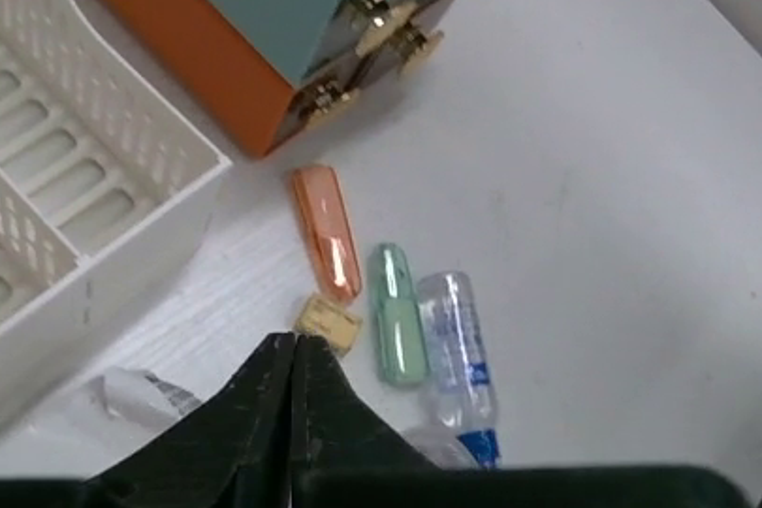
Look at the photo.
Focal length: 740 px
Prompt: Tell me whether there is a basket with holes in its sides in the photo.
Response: Yes, there is a basket with holes in its sides.

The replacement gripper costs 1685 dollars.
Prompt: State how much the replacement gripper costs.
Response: The replacement gripper costs 1685 dollars.

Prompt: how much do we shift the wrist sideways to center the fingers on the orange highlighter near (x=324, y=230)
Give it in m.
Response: It's 0.009 m right.

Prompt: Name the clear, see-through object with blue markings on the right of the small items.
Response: A plastic bottle

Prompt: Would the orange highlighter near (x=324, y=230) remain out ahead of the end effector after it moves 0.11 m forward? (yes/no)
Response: yes

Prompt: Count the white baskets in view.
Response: One

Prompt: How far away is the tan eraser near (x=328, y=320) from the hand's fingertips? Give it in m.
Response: 0.253 m from the fingertips.

